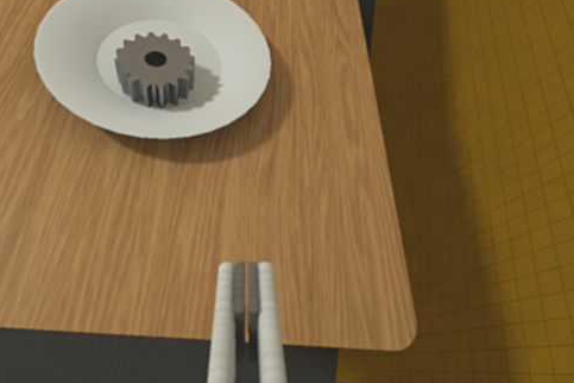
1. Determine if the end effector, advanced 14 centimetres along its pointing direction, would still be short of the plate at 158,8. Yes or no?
yes
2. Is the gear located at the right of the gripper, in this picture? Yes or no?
no
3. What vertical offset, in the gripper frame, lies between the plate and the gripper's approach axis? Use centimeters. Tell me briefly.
About 7.3 centimetres up.
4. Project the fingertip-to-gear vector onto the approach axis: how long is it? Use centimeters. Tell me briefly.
Roughly 13.2 centimetres ahead of the tips.
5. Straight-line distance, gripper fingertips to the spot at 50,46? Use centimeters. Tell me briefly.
About 19.7 centimetres from the spot at 50,46.
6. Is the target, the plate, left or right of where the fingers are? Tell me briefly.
Hmm, left.
